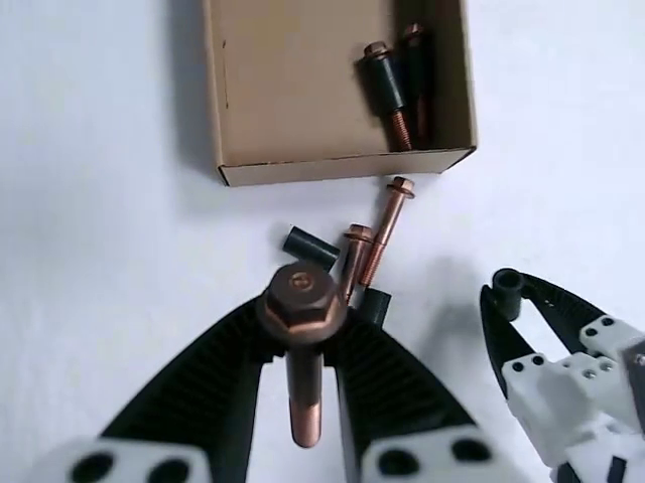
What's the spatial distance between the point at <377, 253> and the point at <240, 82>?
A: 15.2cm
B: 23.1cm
A
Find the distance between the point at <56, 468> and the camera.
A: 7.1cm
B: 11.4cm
A
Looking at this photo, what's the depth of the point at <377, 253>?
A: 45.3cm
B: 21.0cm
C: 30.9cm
C
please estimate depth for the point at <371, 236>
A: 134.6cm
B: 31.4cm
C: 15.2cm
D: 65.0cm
B
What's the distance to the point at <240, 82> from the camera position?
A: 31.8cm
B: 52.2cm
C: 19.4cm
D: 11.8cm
A
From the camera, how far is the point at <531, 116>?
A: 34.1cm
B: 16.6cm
A
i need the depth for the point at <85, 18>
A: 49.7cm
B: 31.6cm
B
